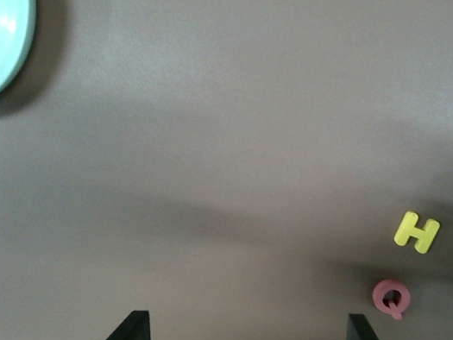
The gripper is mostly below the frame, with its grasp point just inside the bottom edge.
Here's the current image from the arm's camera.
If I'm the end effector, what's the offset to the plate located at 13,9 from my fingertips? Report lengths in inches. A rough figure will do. left: 8 inches, up: 8 inches, forward: 5 inches
